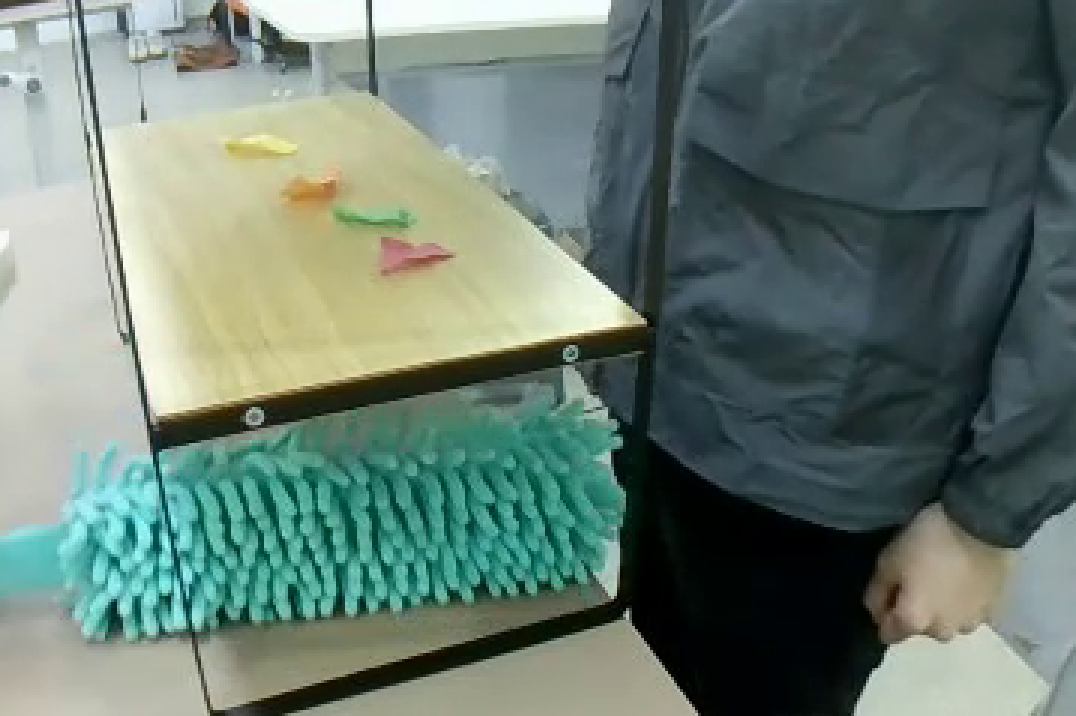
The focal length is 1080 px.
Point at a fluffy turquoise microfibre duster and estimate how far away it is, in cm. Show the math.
Pixel: (316, 519)
Opposite edges: (62, 549), (619, 486)
Size in pixels = √((619 − 62)² + (549 − 486)²) = 561 px
Physical size ≈ 27.7 cm
Distance from the camera = focal length × physical size ÷ size in pixels = 1080 × 27.7 ÷ 561 = 53.3 cm
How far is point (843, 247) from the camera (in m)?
0.55
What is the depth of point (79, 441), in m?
0.67
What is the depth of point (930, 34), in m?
0.47
